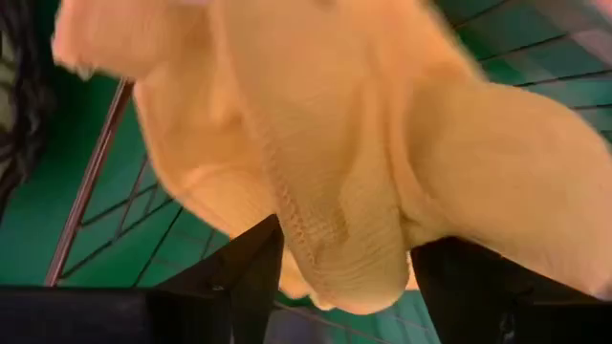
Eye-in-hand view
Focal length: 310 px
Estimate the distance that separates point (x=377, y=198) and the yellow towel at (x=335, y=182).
13 mm.
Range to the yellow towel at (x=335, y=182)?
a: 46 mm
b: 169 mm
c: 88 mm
c
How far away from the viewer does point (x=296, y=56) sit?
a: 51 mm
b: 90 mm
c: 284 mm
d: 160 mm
b
